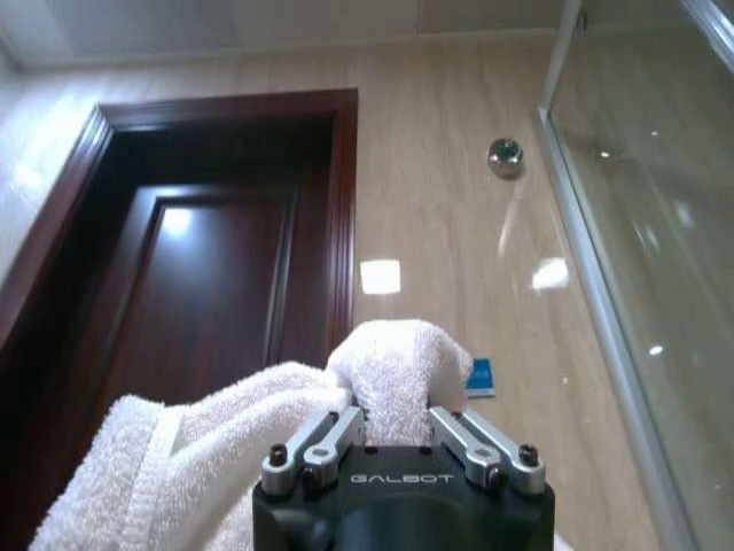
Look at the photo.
what is distance between the surface at (342,162) and the towel at pixel (231,436) ~831 mm
Quick one: how much further out is the surface at (218,55) than the surface at (197,212)? ~158 mm
closer to camera: the surface at (342,162) or the towel at pixel (231,436)? The towel at pixel (231,436)
Would the surface at (313,162) be farther from the viewpoint than the surface at (641,187)? Yes
If I'm looking through this camera, how far away is the surface at (38,93)? ~1166 mm
Give me the range from the camera to the surface at (256,209). ~1052 mm
need distance the surface at (197,212) to the surface at (641,187) ~1064 mm
